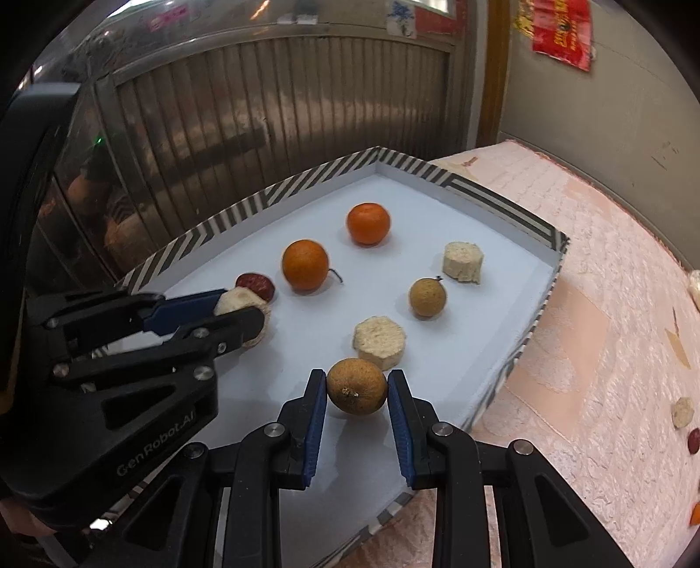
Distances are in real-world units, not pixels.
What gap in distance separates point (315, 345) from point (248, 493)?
4.21 inches

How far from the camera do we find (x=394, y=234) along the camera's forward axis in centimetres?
21.5

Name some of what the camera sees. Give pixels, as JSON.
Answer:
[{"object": "tray", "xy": [547, 280]}]

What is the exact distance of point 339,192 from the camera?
0.850 feet

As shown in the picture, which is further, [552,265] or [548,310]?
[552,265]

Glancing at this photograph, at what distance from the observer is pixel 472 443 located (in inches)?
2.65

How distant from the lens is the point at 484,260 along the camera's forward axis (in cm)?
19.4

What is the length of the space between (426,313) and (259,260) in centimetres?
13.2

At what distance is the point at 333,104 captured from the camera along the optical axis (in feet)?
1.038

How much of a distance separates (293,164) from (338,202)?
0.167 m

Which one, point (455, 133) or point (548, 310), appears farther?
point (455, 133)

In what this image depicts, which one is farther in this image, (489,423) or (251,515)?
(489,423)

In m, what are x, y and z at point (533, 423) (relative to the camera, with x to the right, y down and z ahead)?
(0.103, 0.065, 0.118)

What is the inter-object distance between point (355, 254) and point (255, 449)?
161mm

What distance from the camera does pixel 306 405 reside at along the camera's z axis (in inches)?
3.63

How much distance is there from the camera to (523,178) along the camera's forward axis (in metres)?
0.311

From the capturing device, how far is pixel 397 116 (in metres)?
0.404

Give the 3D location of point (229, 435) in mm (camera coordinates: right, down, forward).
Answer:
(-65, 67, 122)
